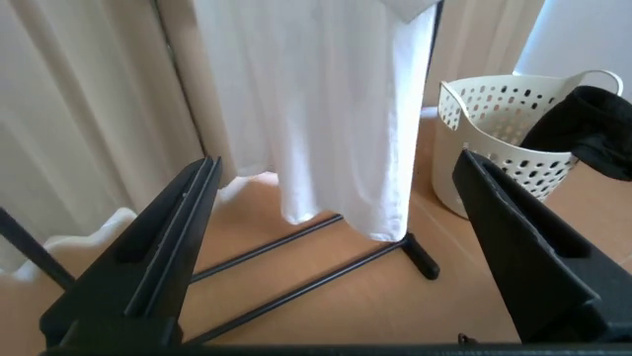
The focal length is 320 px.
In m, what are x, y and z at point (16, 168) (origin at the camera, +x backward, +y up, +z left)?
(-0.788, 0.024, 0.728)

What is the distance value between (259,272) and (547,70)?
143.1 centimetres

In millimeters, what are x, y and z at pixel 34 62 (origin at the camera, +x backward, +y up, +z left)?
(-688, 247, 597)

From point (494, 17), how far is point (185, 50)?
3.722ft

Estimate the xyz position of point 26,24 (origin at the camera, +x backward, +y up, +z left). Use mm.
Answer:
(-643, 307, 572)

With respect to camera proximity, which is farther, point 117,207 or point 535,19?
point 535,19

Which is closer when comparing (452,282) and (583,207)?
(452,282)

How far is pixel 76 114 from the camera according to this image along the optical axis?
783 millimetres

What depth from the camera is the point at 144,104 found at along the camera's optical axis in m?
0.848

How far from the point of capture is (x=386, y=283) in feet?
2.891

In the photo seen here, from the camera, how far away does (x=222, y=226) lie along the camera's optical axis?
3.411 feet

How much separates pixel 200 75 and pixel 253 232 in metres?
0.484

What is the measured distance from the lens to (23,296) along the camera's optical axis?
898 millimetres

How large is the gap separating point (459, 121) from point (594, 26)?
856 millimetres

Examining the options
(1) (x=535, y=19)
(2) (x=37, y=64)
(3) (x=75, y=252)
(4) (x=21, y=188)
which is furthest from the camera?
(1) (x=535, y=19)

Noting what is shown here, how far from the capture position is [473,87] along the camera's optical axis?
40.38 inches

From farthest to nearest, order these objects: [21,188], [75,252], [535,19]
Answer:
[535,19]
[75,252]
[21,188]

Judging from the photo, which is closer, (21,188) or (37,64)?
(37,64)

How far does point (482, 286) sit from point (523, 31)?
111.0 cm

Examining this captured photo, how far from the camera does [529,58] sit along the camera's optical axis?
4.640ft

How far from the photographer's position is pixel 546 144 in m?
0.862

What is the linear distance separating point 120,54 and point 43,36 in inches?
5.50

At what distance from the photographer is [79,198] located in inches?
35.92
